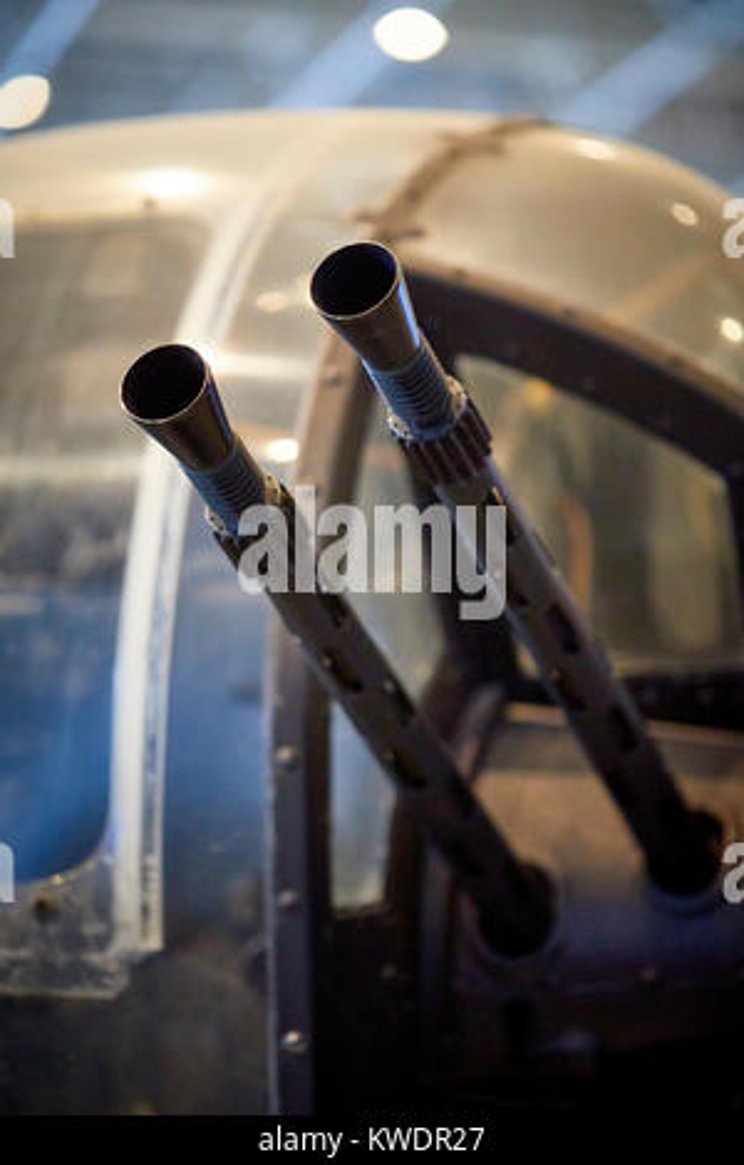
Q1. distance camera the machine gun barrel at (531,571)
A1. About 129 centimeters.

Q2. Estimate depth: pixel (683,896).
A2. About 145 centimeters.

Q3. Q: distance between the machine gun barrel at (531,571) and the gun muzzle at (385,333)?
A3. About 25 centimeters.

Q4. How far back from the lens is the gun muzzle at (385,333)?
A4. About 110 centimeters.

